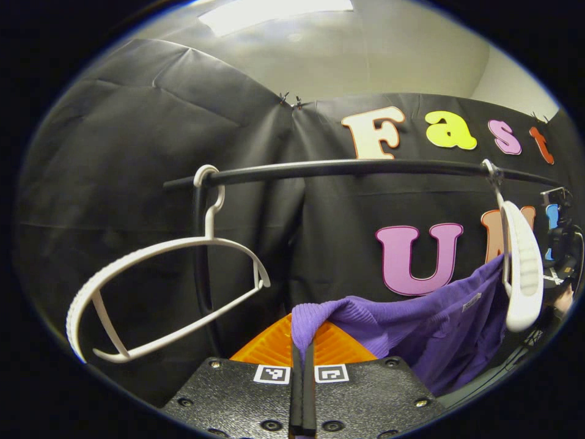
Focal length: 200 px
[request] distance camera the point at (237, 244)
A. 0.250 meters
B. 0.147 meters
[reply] A
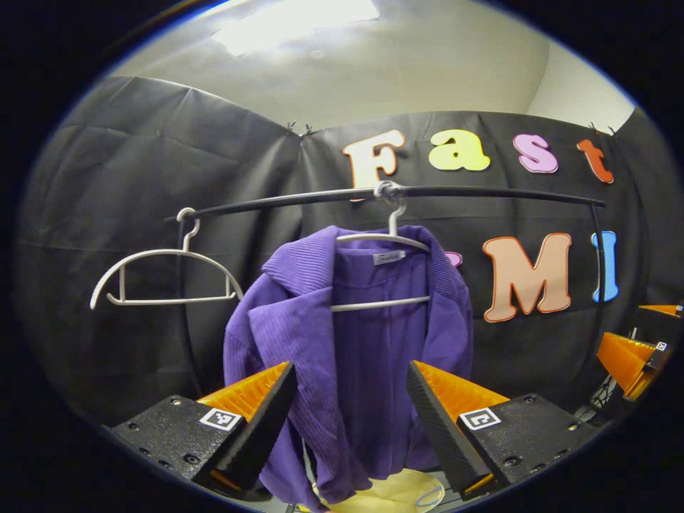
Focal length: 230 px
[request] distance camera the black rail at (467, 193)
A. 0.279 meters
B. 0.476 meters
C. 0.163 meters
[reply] A
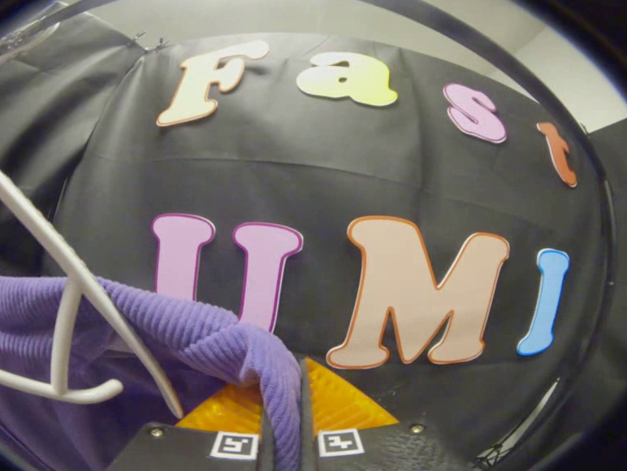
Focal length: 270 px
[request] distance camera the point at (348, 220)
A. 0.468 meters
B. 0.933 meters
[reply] A
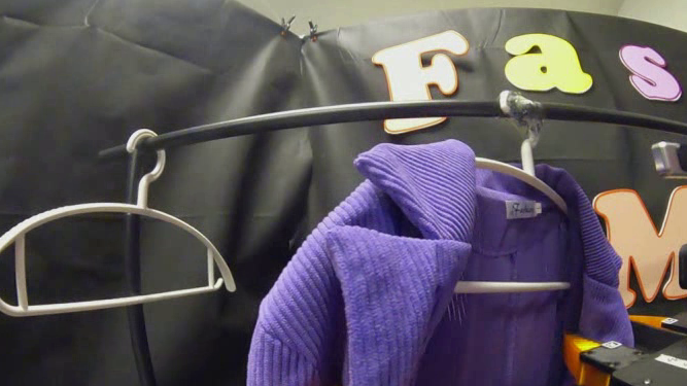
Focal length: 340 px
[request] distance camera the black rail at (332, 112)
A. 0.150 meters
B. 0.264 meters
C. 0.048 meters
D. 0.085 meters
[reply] B
